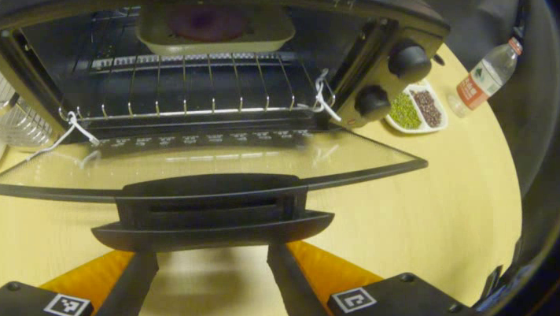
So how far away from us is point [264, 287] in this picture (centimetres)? From the viewpoint of this photo, point [264, 287] is 21.0cm away.
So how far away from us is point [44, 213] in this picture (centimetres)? From the viewpoint of this photo, point [44, 213] is 16.7cm away.
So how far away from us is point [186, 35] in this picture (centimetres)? From the viewpoint of this photo, point [186, 35] is 20.6cm away.
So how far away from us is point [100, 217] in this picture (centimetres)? From the viewpoint of this photo, point [100, 217] is 18.9cm away.
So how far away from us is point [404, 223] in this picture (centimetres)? From the viewpoint of this photo, point [404, 223] is 27.6cm away.
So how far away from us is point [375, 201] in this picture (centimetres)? From the viewpoint of this photo, point [375, 201] is 27.6cm away.
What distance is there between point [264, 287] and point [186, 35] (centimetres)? Measured in 3D, the distance from point [264, 287] to point [186, 35] is 28.6cm.
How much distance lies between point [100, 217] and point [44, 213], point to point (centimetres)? Measured point to point, point [100, 217] and point [44, 213] are 7.0cm apart.
